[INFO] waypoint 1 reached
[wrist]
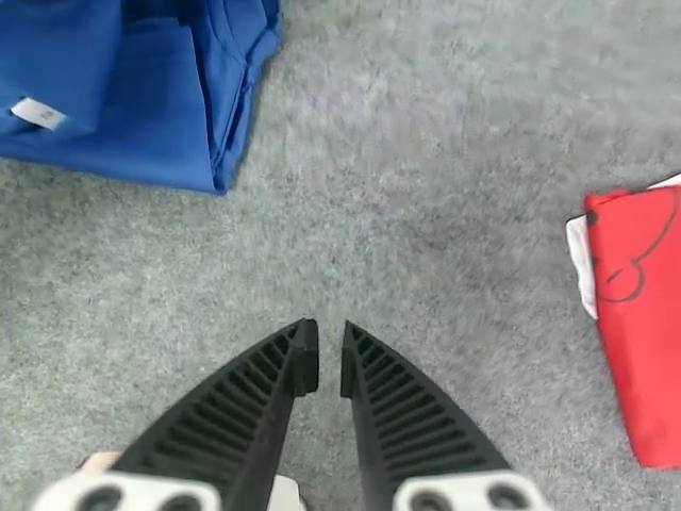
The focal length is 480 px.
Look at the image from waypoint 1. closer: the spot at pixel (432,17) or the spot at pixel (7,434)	The spot at pixel (7,434).
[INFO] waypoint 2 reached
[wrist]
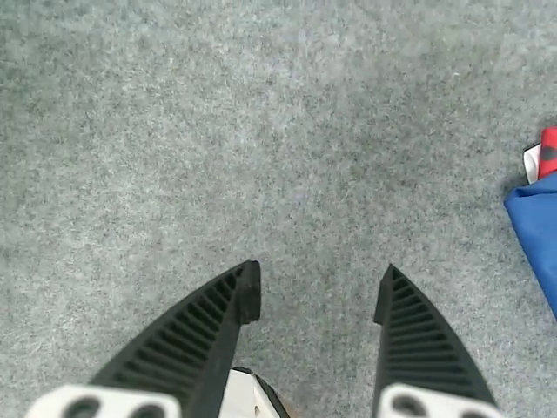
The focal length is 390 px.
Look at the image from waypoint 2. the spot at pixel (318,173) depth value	10 inches.
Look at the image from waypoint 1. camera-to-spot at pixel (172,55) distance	9 inches.
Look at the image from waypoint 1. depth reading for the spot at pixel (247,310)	10 inches.
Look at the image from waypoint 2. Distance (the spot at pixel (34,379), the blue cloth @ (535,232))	12 inches.
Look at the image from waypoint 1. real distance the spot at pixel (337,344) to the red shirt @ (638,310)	6 inches.
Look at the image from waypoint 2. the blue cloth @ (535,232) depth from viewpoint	9 inches.
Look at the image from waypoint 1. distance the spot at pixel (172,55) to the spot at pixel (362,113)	4 inches.
